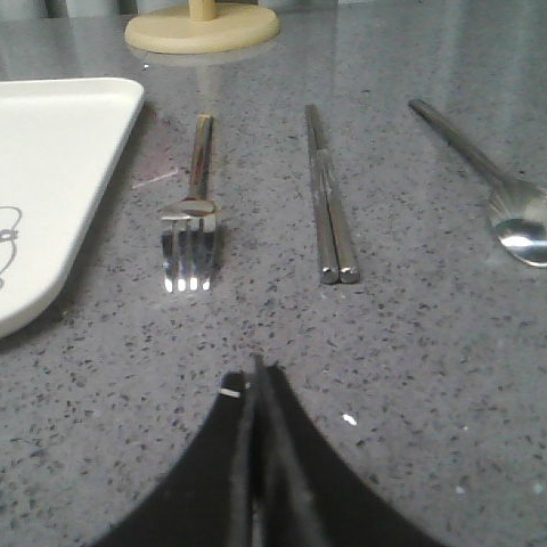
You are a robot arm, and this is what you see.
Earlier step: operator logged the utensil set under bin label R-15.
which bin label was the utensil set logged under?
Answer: R-15
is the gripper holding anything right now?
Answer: No, nothing held
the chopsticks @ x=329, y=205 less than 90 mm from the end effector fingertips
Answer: Nope
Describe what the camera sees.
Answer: A speckled grey surface with utensils laid out in a row beside a white tray, a round light-wood base at the back, and a blurry dark gripper in the foreground.
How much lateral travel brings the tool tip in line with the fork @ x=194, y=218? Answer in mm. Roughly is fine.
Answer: Approximately 26 mm left.
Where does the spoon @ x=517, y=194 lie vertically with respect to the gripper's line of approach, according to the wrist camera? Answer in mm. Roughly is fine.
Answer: Moving 11 mm up aligns it.
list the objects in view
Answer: White tray, fork, chopsticks, spoon, round wooden base, dark gripper
